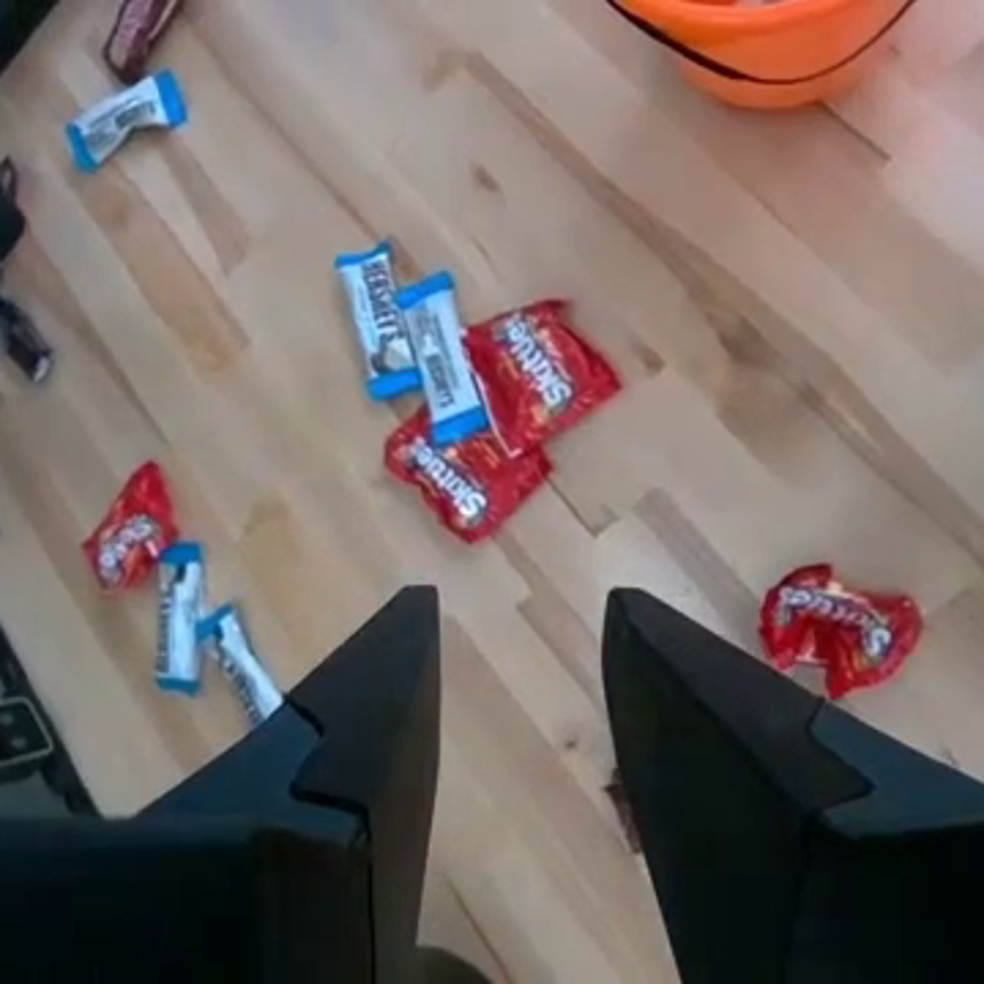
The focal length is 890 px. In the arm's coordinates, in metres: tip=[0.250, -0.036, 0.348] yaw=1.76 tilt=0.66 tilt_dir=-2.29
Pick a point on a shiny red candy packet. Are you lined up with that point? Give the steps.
Shiny red candy packet: at (843, 630)
Where the gripper would land if lowered straight down: (793, 619)
Offset right in the picture ≈ 0.021 m
Offset up in the picture ≈ -0.004 m
Picture right, in the arm's axes = (cos(yaw), sin(yaw)) = (cos(1.76), sin(1.76)) = (-0.188, 0.982)
Picture up, in the arm's axes = (-sin(yaw), cos(yaw)) = (-0.982, -0.188)
Move = offset right · picture right + offset up · picture up = 0.021 · (-0.188, 0.982) + (-0.004) · (-0.982, -0.188) = (0.000, 0.021) m
Goal = tip + move = (0.250, -0.036) + (0.000, 0.021) = (0.250, -0.015) m
Distance to move = √(0.000² + 0.021²) = 0.021 m
Lined up (within 0.02 m)? 0.021 ≥ 0.02, so no
